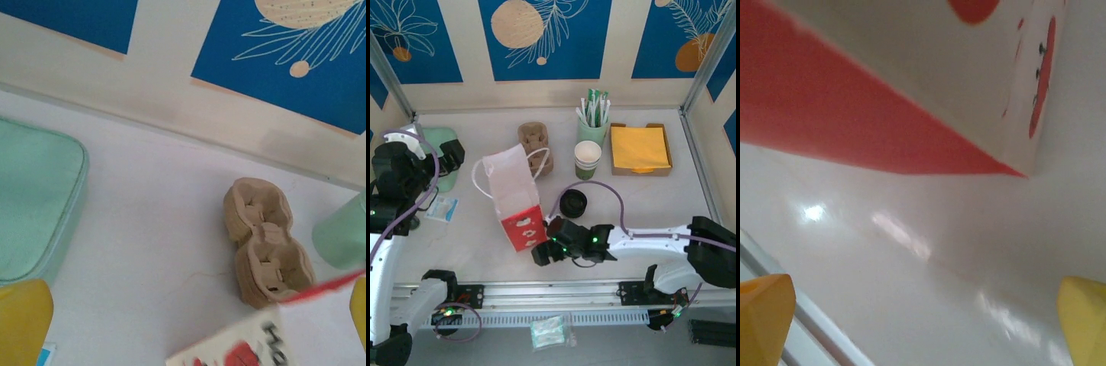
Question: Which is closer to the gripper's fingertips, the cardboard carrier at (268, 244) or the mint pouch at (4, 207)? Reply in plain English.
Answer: Closest is the mint pouch.

